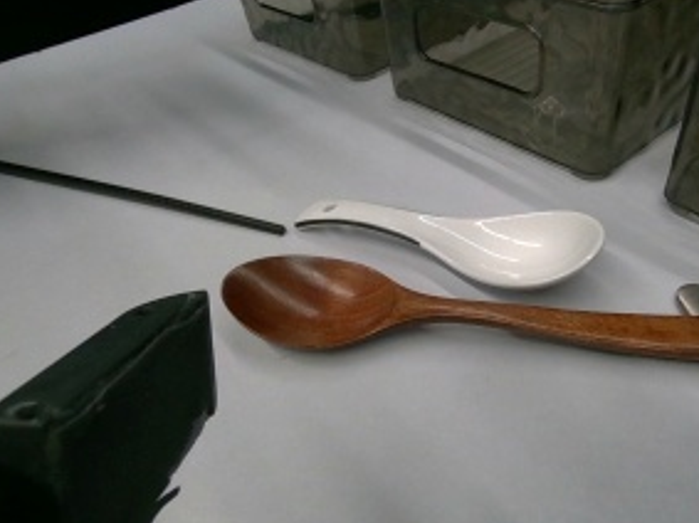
Point (230, 166) lies at roughly 30.4 cm from the camera.
For point (112, 141) versus point (648, 50), the deeper object is point (112, 141).
Point (598, 312) sits 18.0 cm from the camera.
Relative to the camera, point (82, 292) sits at a depth of 24.9 cm.
Looking through the camera, point (443, 124) is about 29.2 cm away.
